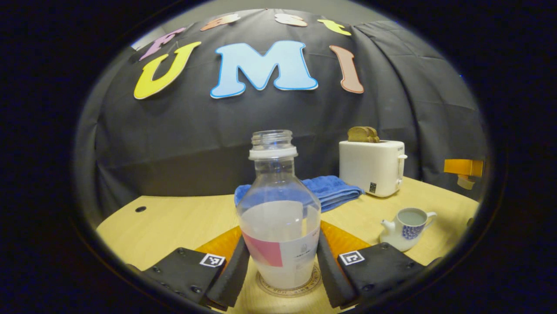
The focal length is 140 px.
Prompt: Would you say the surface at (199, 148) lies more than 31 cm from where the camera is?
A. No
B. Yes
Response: B

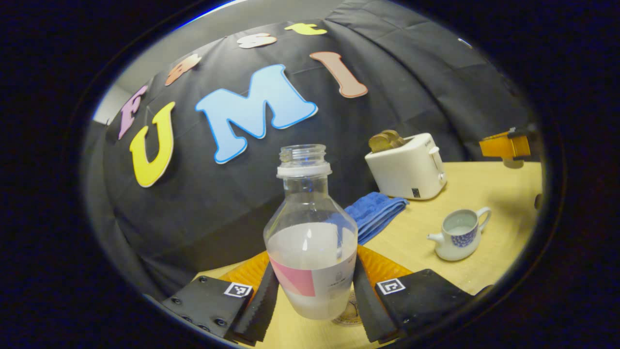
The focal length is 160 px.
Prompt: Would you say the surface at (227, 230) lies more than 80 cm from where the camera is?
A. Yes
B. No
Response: B

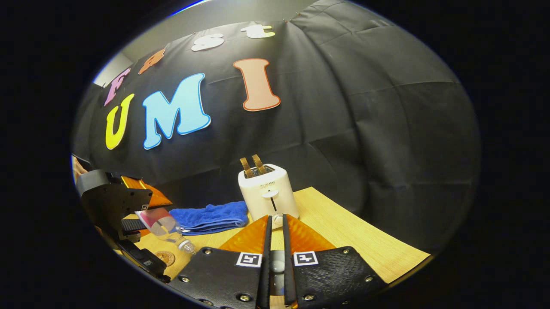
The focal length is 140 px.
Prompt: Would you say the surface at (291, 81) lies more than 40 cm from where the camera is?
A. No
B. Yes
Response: B

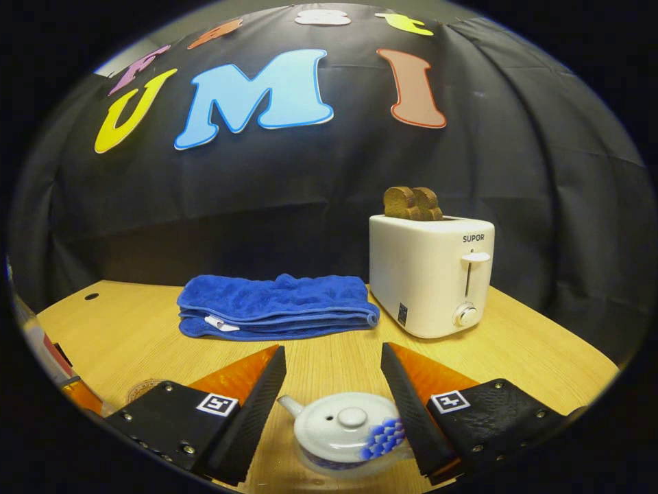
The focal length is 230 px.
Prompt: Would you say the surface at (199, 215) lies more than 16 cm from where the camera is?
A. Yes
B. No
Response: A

